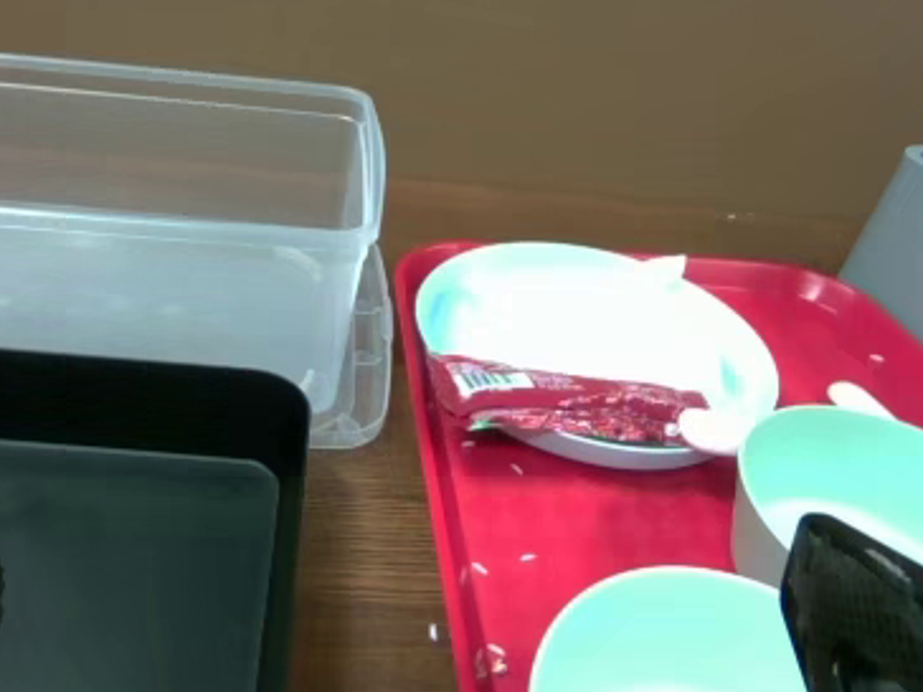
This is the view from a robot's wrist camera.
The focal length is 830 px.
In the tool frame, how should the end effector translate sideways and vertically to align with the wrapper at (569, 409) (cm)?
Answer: Right: 7.6 cm, down: 13.8 cm.
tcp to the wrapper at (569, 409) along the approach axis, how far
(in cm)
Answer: 21.9 cm.
